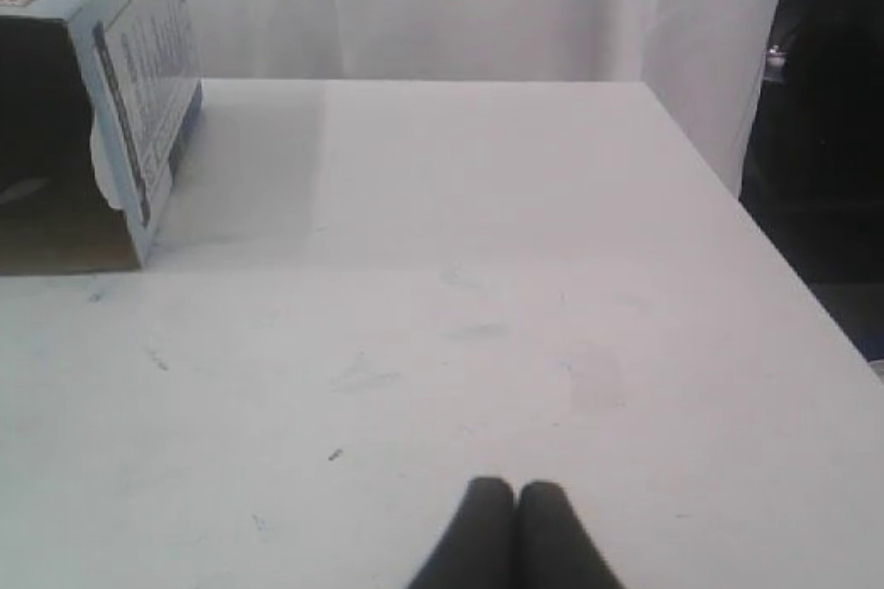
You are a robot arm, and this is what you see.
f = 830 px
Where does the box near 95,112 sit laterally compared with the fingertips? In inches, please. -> left by 7.7 inches
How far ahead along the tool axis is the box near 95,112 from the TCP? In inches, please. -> roughly 12.1 inches
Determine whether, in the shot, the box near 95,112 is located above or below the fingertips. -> above
